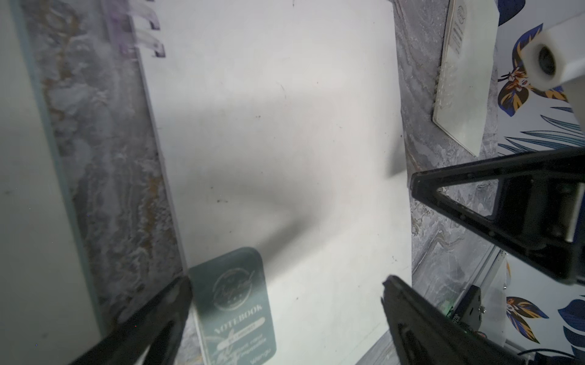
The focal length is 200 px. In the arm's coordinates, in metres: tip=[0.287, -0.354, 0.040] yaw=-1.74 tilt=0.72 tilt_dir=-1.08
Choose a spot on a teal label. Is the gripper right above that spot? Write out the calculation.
Teal label: at (228, 280)
Going straight down, the gripper lands at: (261, 263)
Error right in the image ≈ -0.020 m
Error up in the image ≈ -0.003 m
Image right, in the arm's axes = (cos(yaw), sin(yaw)) = (cos(-1.74), sin(-1.74)) = (-0.168, -0.986)
Image up, in the arm's axes = (-sin(yaw), cos(yaw)) = (0.986, -0.168)
Move = error right * image right + error up * image up = -0.020 * (-0.168, -0.986) + (-0.003) * (0.986, -0.168) = (0.000, 0.020) m
Target = tip + move = (0.287, -0.354) + (0.000, 0.020) = (0.287, -0.334) m
Length of the move = sqrt(0.000^2 + 0.020^2) = 0.02000 m
Lined up (within 0.02 m)? 0.02000 >= 0.02, so no
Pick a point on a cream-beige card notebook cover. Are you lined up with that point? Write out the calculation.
Cream-beige card notebook cover: at (460, 113)
Going straight down, the gripper lands at: (261, 263)
Error right in the image ≈ 0.269 m
Error up in the image ≈ 0.109 m
Image right, in the arm's axes = (cos(yaw), sin(yaw)) = (cos(-1.74), sin(-1.74)) = (-0.168, -0.986)
Image up, in the arm's axes = (-sin(yaw), cos(yaw)) = (0.986, -0.168)
Move = error right * image right + error up * image up = 0.269 * (-0.168, -0.986) + 0.109 * (0.986, -0.168) = (0.062, -0.284) m
Target = tip + move = (0.287, -0.354) + (0.062, -0.284) = (0.349, -0.638) m
Length of the move = sqrt(0.062^2 + (-0.284)^2) = 0.291 m
Lined up (within 0.02 m)? 0.291 >= 0.02, so no
